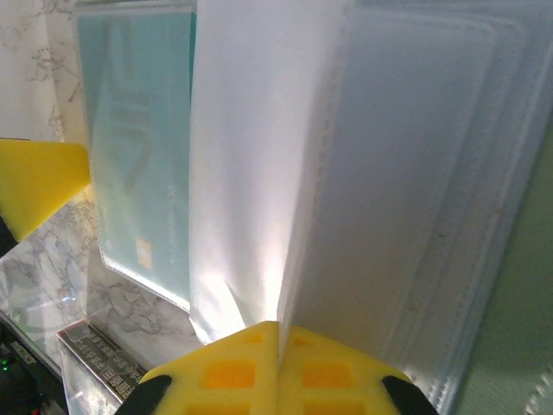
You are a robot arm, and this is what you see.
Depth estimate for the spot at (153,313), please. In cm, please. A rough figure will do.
15 centimetres

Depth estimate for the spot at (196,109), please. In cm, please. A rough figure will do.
9 centimetres

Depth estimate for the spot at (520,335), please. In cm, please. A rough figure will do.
7 centimetres

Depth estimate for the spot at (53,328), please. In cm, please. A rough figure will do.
25 centimetres

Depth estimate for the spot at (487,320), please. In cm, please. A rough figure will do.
7 centimetres

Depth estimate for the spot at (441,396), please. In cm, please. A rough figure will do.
8 centimetres

